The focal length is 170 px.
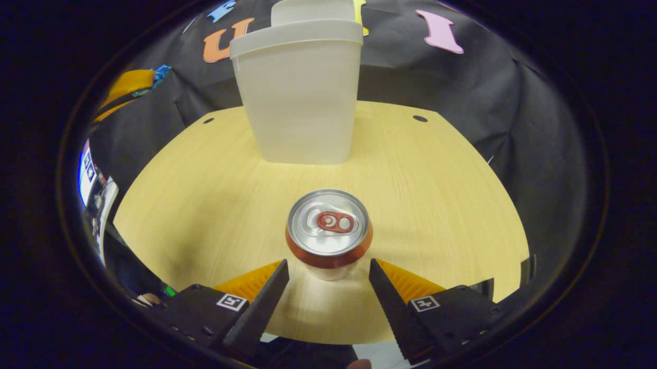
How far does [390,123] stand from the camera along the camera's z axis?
1.440ft

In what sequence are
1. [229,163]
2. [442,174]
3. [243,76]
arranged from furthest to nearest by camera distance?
[229,163], [442,174], [243,76]

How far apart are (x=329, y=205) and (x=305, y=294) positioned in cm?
14.0

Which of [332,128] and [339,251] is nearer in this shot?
[339,251]

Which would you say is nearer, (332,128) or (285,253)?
(285,253)

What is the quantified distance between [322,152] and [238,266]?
25.1cm

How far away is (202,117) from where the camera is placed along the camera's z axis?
2.049 feet

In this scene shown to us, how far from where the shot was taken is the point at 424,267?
0.554ft

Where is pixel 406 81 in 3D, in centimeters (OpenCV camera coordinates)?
(29.3, -45.6, 47.7)

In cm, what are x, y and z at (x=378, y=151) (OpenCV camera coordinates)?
(10.6, -7.9, 34.2)

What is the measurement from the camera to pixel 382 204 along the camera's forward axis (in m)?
0.247

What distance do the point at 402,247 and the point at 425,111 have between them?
0.648 m

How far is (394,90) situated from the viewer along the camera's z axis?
1.735ft

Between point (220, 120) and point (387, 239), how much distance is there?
2.406 ft

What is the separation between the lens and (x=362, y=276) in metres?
0.171

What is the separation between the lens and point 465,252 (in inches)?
6.78

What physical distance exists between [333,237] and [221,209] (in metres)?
0.238

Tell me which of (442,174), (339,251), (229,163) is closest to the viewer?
(339,251)

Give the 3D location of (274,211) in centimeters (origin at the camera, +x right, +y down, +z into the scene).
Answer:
(-8.2, 4.6, 24.3)

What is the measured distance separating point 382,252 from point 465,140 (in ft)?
1.683

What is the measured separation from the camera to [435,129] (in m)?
0.433

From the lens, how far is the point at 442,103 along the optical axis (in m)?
0.507

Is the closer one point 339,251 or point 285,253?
point 339,251
